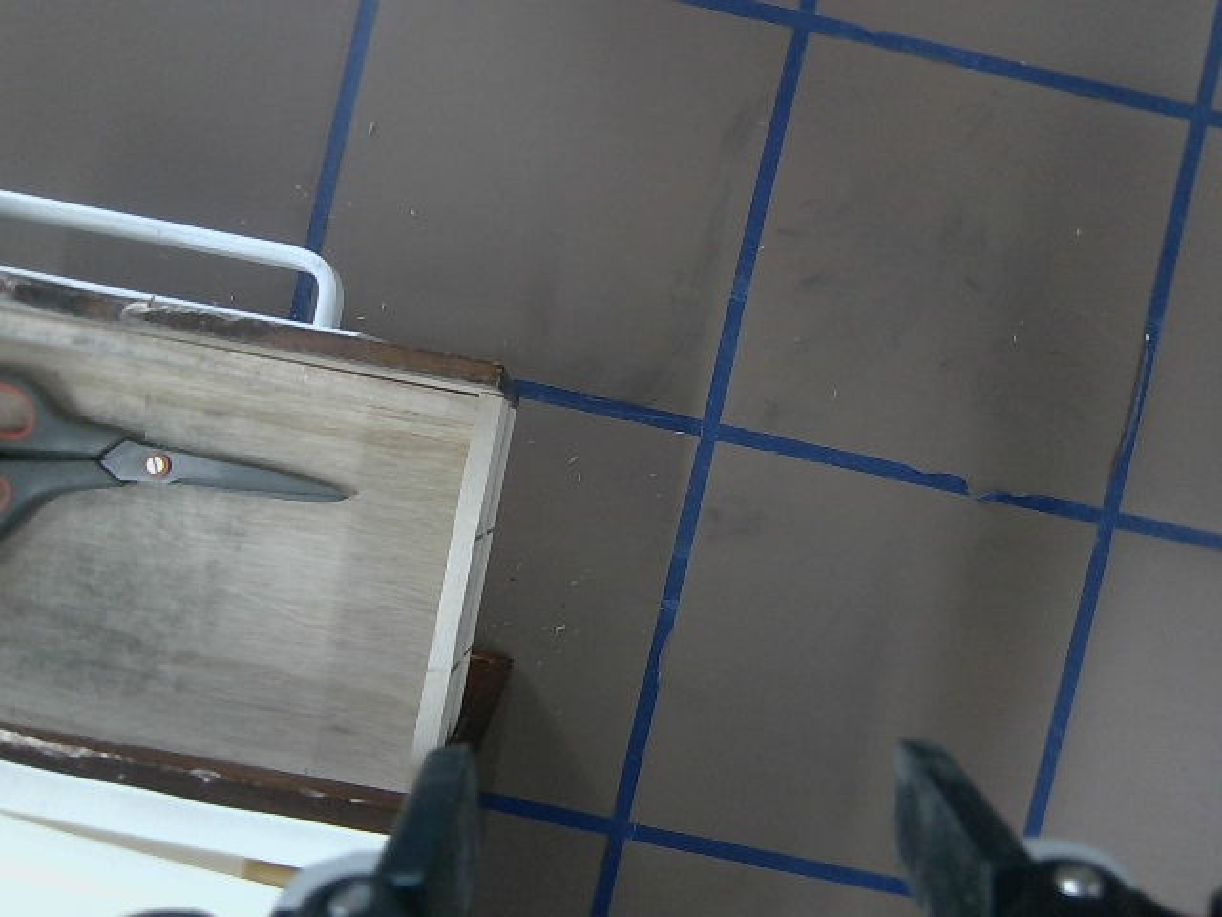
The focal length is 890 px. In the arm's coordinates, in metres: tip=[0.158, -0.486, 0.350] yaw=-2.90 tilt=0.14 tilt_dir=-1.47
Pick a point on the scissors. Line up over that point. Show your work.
Scissors: pixel (58, 453)
Spot straight below the gripper: (631, 581)
Offset right in the image ≈ -0.245 m
Offset up in the image ≈ 0.074 m
Image right, in the arm's axes = (cos(yaw), sin(yaw)) = (cos(-2.90), sin(-2.90)) = (-0.971, -0.239)
Image up, in the arm's axes = (-sin(yaw), cos(yaw)) = (0.239, -0.971)
Move = offset right × image right + offset up × image up = -0.245 × (-0.971, -0.239) + 0.074 × (0.239, -0.971) = (0.256, -0.013) m
New position = tip + move = (0.158, -0.486) + (0.256, -0.013) = (0.414, -0.499) m
Length of the move = √(0.256² + (-0.013)²) = 0.256 m
Lined up before moving (within 0.02 m)? 0.256 ≥ 0.02, so no
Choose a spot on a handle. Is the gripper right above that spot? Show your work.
Handle: pixel (65, 214)
Spot straight below the gripper: (631, 581)
Offset right in the image ≈ -0.229 m
Offset up in the image ≈ 0.170 m
Image right, in the arm's axes = (cos(yaw), sin(yaw)) = (cos(-2.90), sin(-2.90)) = (-0.971, -0.239)
Image up, in the arm's axes = (-sin(yaw), cos(yaw)) = (0.239, -0.971)
Move = offset right × image right + offset up × image up = -0.229 × (-0.971, -0.239) + 0.170 × (0.239, -0.971) = (0.263, -0.110) m
New position = tip + move = (0.158, -0.486) + (0.263, -0.110) = (0.421, -0.596) m
Length of the move = √(0.263² + (-0.110)²) = 0.285 m
Lined up (within 0.02 m)? 0.285 ≥ 0.02, so no
